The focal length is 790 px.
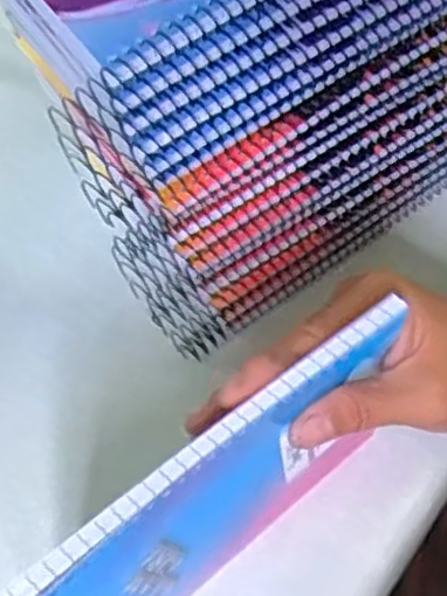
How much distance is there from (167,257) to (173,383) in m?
0.081

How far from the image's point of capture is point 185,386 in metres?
0.421

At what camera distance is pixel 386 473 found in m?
0.385

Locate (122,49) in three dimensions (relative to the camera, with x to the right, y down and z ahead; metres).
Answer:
(-0.039, -0.095, 0.302)

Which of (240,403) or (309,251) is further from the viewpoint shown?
(309,251)

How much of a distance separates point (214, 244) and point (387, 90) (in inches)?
4.49

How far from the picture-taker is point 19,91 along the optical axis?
506 mm

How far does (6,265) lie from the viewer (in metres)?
0.478

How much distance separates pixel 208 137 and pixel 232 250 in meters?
0.073

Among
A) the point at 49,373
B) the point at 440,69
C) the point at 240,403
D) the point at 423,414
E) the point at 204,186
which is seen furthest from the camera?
the point at 49,373

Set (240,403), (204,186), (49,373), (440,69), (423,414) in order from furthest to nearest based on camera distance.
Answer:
(49,373)
(440,69)
(204,186)
(423,414)
(240,403)

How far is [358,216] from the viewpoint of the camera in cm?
43.2

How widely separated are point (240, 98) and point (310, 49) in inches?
1.49

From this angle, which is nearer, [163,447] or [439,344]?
[439,344]

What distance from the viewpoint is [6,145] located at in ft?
1.646

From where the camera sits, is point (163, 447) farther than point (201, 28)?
Yes

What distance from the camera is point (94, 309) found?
45.3cm

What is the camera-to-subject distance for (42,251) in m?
0.476

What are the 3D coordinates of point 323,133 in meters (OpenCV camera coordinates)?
(0.048, -0.079, 0.374)

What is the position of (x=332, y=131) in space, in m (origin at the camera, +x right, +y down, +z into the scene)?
(0.053, -0.081, 0.378)

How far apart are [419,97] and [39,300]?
0.791 ft

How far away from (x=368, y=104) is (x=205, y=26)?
11.1cm

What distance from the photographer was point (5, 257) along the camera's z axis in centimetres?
48.0
